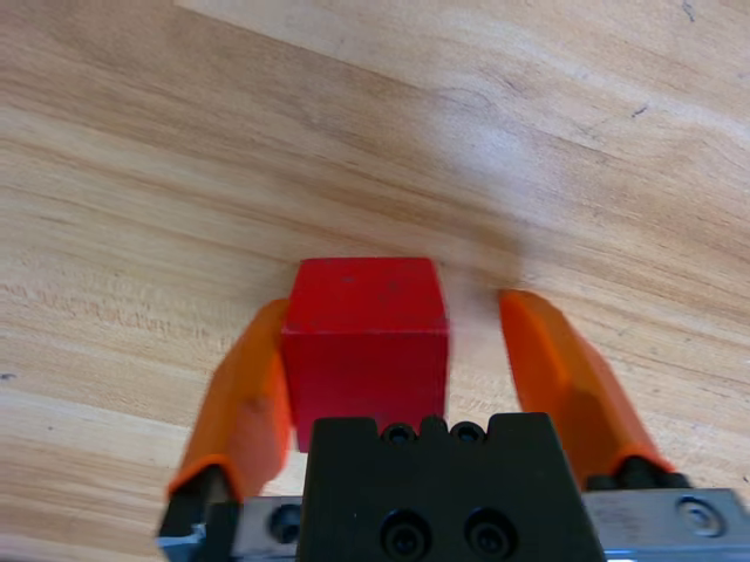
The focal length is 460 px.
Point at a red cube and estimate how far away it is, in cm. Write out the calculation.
Location: (366, 330)
Endpoints: (283, 359), (447, 332)
Size in pixels = √((447 − 283)² + (359 − 332)²) = 166 px
Actual size ≈ 3.9 cm
Depth = focal length × actual size / size in pixels = 460 × 3.9 / 166 = 10.8 cm
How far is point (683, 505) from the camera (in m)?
0.070
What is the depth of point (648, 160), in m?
0.126
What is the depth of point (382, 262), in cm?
13.7
